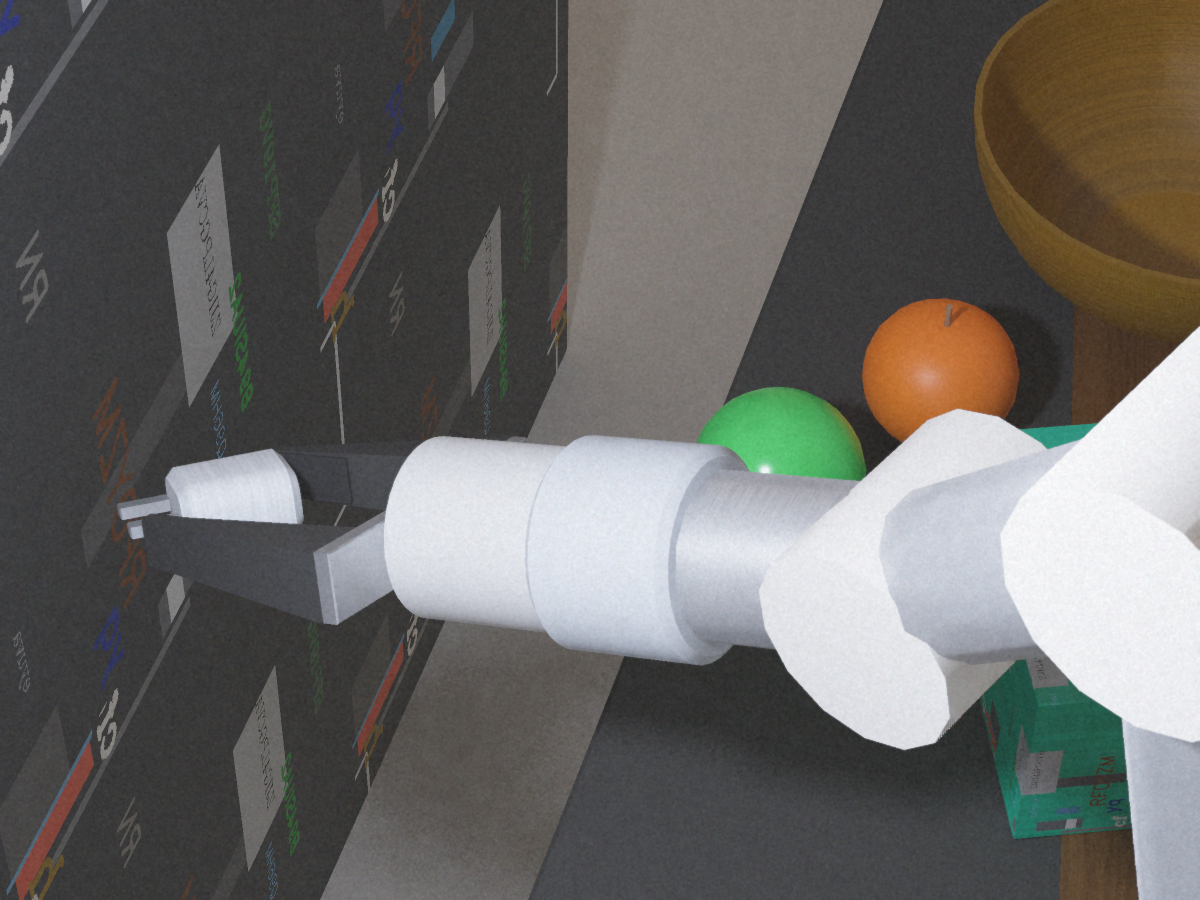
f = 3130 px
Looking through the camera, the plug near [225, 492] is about 102 centimeters away.
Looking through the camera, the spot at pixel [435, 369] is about 181 centimeters away.
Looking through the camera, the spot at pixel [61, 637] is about 132 centimeters away.
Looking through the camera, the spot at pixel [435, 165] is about 171 centimeters away.
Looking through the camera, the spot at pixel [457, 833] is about 187 centimeters away.
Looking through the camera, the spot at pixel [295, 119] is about 146 centimeters away.
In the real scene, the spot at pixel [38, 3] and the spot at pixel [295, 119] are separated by 32 centimeters, point to point.
